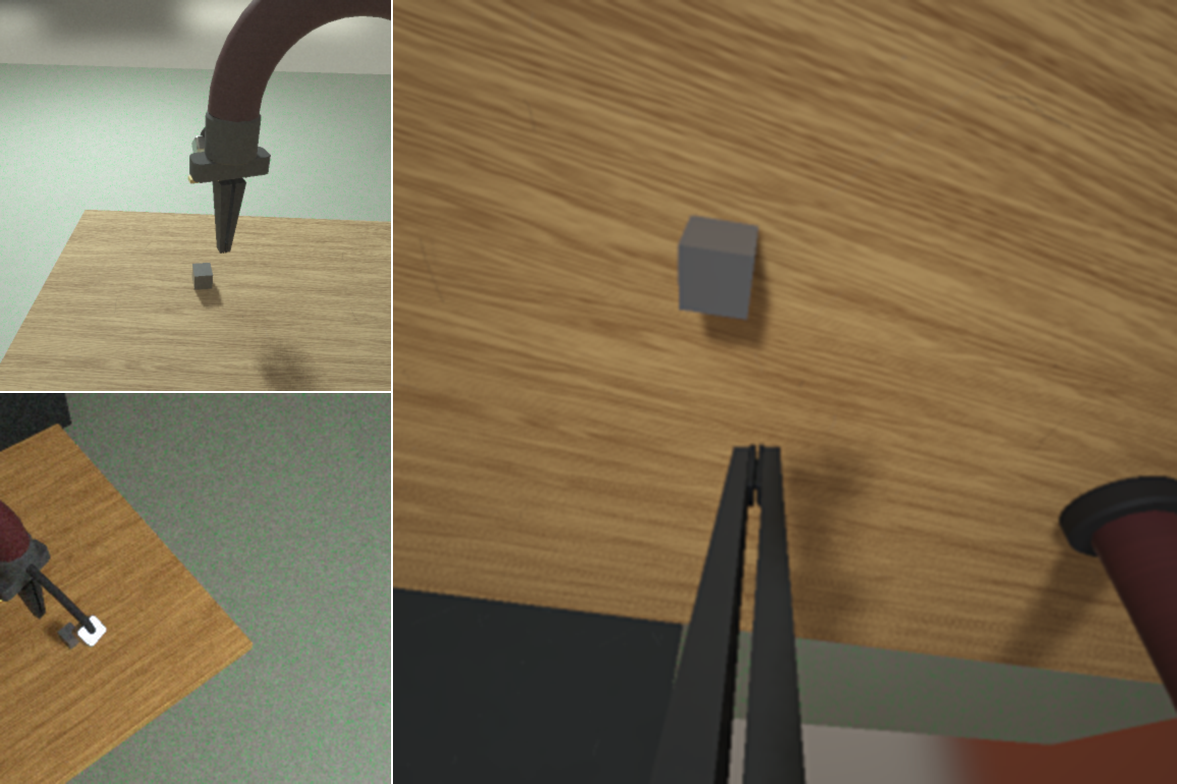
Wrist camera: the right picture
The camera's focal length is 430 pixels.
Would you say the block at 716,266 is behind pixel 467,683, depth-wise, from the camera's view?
No.
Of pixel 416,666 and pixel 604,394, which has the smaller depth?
Closer: pixel 604,394
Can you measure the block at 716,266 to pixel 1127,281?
They're about 19.3 centimeters apart.
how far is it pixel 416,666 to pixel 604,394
Estimated: 99.5 centimeters.
